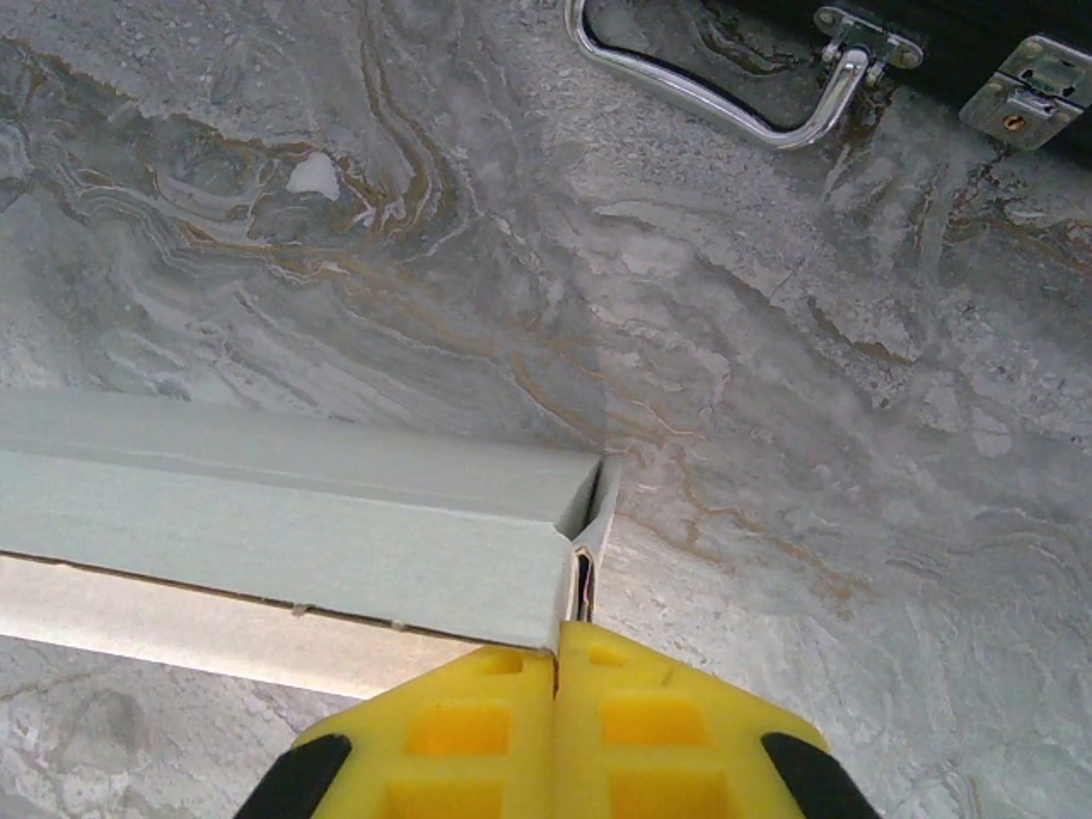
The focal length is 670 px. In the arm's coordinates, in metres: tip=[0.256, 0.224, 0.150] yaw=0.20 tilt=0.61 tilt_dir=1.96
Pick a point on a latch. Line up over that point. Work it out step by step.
Latch: at (1024, 94)
Going straight down, the gripper lands at: (608, 577)
Offset right in the picture ≈ 0.128 m
Offset up in the picture ≈ 0.138 m
Picture right, in the arm's axes = (cos(yaw), sin(yaw)) = (cos(0.20), sin(0.20)) = (0.980, 0.199)
Picture up, in the arm's axes = (-sin(yaw), cos(yaw)) = (-0.199, 0.980)
Move = offset right × picture right + offset up × picture up = 0.128 × (0.980, 0.199) + 0.138 × (-0.199, 0.980) = (0.098, 0.161) m
Goal = tip + move = (0.256, 0.224) + (0.098, 0.161) = (0.354, 0.385) m
Length of the move = √(0.098² + 0.161²) = 0.188 m
Already lined up (within 0.02 m)? 0.188 ≥ 0.02, so no
